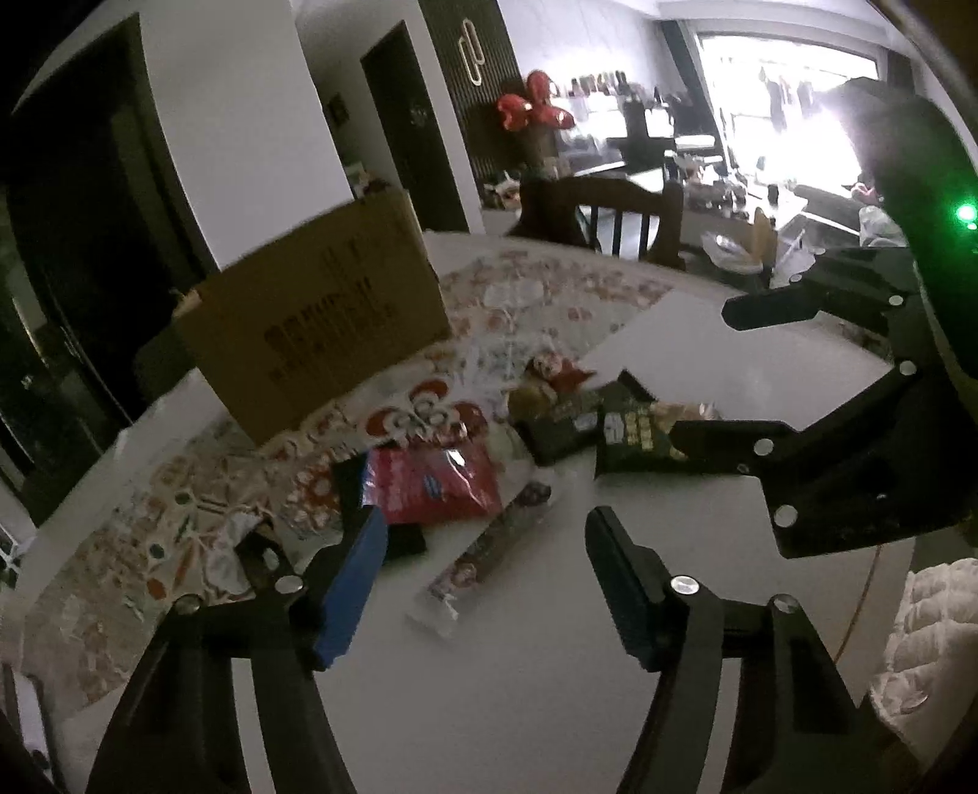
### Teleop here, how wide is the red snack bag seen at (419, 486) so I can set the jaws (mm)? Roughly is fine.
45 mm

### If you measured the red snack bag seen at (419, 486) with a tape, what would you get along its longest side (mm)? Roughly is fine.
78 mm

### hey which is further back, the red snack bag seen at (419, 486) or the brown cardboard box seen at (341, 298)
The brown cardboard box

